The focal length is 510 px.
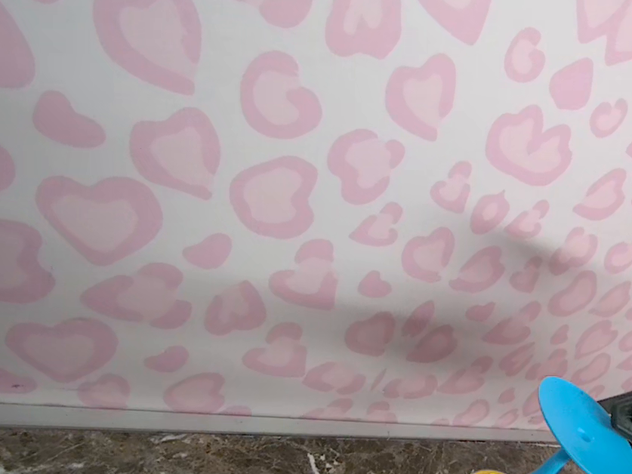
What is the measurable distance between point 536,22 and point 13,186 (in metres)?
0.383

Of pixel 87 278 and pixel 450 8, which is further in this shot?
pixel 87 278

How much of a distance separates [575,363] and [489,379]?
14.9 cm

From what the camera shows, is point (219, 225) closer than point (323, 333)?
Yes

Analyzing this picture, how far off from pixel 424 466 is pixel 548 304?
0.812ft

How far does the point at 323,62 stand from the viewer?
387 mm

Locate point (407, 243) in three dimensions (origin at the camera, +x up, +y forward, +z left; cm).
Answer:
(-0.6, 49.0, -8.9)

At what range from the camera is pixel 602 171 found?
0.482 meters

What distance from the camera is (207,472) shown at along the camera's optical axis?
0.502 metres

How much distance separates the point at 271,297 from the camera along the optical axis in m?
0.499

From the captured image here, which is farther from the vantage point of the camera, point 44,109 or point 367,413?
point 367,413

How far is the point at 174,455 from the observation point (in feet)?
1.656

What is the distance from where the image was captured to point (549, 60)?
1.341 ft

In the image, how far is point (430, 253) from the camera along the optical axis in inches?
19.84

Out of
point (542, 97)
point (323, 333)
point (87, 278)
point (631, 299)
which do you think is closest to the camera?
point (542, 97)

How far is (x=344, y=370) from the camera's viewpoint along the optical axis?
0.578 m

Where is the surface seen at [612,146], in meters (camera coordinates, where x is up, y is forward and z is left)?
(0.089, 0.466, -0.294)

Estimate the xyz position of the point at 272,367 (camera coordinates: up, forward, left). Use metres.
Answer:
(-0.130, 0.554, 0.041)

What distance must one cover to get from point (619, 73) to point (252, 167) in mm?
326

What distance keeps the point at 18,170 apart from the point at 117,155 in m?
0.057

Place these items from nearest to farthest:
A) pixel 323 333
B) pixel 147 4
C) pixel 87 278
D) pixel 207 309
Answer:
1. pixel 147 4
2. pixel 87 278
3. pixel 207 309
4. pixel 323 333

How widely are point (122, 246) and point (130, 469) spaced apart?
186 millimetres

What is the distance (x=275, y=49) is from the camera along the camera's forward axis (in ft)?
1.243
